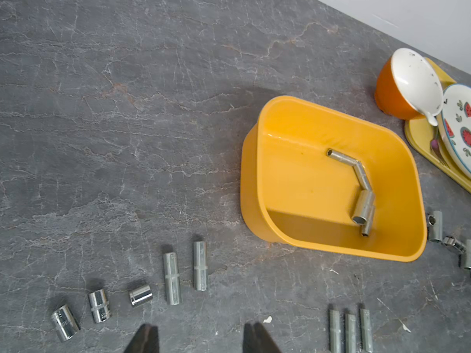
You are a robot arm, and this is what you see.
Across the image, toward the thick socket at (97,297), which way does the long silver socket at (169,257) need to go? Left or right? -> left
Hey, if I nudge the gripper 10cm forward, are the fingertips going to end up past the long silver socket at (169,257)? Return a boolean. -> False
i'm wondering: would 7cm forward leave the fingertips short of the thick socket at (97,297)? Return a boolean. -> True
